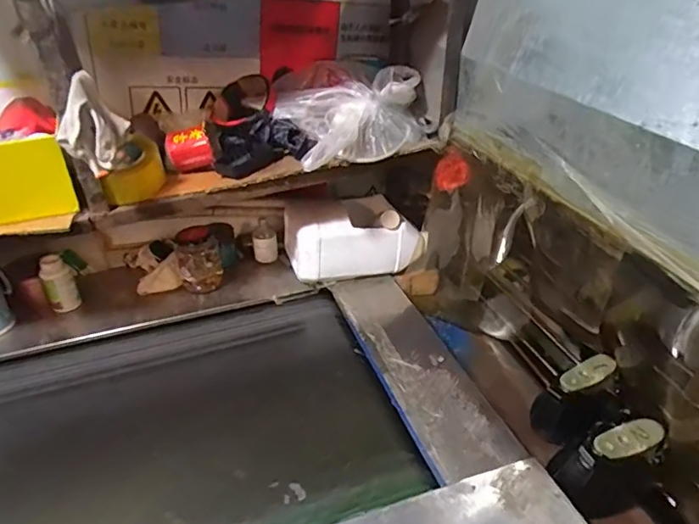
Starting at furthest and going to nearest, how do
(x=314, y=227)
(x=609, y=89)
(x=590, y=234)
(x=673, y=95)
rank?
(x=314, y=227)
(x=590, y=234)
(x=609, y=89)
(x=673, y=95)

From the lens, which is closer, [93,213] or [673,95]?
[673,95]

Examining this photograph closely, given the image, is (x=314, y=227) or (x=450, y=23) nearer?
(x=450, y=23)

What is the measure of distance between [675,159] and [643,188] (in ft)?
0.17

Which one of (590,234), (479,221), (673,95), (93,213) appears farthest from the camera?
(479,221)

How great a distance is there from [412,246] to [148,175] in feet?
1.73

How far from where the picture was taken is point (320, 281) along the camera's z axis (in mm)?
1029

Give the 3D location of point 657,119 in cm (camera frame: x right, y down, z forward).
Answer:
(32.2, -14.9, 53.0)

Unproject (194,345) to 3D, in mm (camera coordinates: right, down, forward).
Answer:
(-275, 148, 898)

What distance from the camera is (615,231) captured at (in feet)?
2.02

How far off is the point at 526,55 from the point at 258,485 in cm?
68.8

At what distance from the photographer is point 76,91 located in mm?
628

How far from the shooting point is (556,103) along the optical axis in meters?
0.66

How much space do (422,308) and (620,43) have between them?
0.64 meters

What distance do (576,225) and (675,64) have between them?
8.98 inches

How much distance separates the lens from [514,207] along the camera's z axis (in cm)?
79.5

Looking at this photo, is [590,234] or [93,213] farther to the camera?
[93,213]

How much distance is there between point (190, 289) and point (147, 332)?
0.13 meters

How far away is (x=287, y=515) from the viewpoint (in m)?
0.64

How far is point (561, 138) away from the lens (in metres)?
0.66

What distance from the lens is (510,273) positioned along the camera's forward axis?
130.2 cm

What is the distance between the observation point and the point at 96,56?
0.92 m

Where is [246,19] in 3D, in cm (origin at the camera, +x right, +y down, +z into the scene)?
(-19.5, -45.8, 95.8)
